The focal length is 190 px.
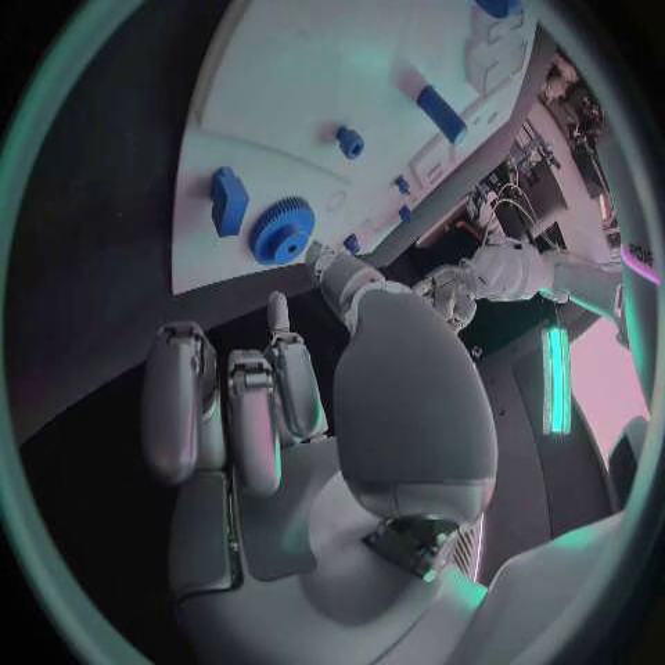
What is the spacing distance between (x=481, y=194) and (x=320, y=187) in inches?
60.17

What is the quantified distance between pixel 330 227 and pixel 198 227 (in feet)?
0.487

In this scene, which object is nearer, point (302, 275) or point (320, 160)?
point (320, 160)

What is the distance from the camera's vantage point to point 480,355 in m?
2.318

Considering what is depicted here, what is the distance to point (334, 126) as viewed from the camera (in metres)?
0.085

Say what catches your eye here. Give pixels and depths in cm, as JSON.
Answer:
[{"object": "gear", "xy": [283, 229], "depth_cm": 13.3}]

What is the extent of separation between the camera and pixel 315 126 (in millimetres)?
79

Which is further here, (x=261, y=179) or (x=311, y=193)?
(x=311, y=193)

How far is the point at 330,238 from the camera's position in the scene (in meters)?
0.234

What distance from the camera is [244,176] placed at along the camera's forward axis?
8.9 cm

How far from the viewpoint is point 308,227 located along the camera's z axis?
15.2 cm

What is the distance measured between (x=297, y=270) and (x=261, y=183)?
0.542 ft

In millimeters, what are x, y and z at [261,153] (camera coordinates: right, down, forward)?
(-36, -80, 83)

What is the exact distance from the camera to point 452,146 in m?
0.171

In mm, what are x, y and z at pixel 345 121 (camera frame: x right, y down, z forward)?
(11, -99, 84)

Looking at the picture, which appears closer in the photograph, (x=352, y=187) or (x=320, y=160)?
(x=320, y=160)

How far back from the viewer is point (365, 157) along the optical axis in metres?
0.129

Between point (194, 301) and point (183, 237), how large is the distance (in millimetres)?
78
